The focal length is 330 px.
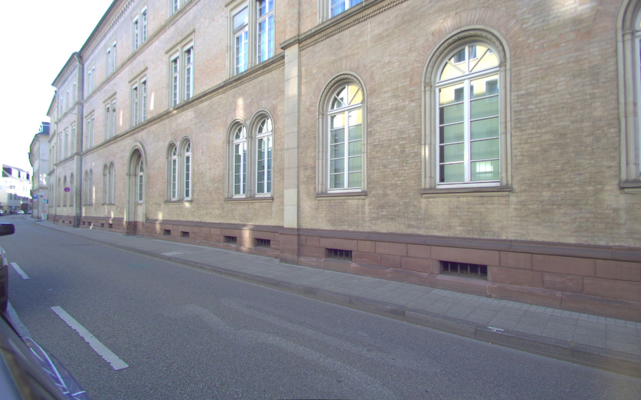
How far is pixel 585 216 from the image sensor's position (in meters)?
4.74

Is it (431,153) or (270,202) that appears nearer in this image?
(431,153)

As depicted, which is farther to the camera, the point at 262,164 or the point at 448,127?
the point at 262,164

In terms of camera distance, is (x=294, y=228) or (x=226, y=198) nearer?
(x=294, y=228)

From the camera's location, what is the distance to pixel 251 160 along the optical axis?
1107cm

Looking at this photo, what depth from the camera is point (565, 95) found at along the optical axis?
5017mm

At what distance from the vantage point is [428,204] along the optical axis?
250 inches

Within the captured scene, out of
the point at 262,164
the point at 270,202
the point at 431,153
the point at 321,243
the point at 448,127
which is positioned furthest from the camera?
the point at 262,164

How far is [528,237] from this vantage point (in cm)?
524

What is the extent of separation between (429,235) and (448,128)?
2.22 meters

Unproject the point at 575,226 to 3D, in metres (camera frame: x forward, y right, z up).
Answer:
(4.83, 3.76, -0.39)

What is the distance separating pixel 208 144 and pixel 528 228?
11.1 m

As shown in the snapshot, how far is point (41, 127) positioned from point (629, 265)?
74.1m

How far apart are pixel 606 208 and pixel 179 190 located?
14.3 metres

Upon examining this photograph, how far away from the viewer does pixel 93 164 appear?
25.1m

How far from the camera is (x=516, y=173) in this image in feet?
17.5

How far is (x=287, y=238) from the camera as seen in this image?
29.3 feet

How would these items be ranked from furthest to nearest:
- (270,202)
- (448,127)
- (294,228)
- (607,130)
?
(270,202) → (294,228) → (448,127) → (607,130)

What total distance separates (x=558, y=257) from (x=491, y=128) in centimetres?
257

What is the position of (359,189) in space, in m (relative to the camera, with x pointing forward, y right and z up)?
(7.82, 1.04, 0.22)

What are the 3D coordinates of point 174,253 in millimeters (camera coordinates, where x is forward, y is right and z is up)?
(11438, -4860, -1823)

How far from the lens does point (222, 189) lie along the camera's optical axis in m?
12.2

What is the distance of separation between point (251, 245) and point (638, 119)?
9263 mm
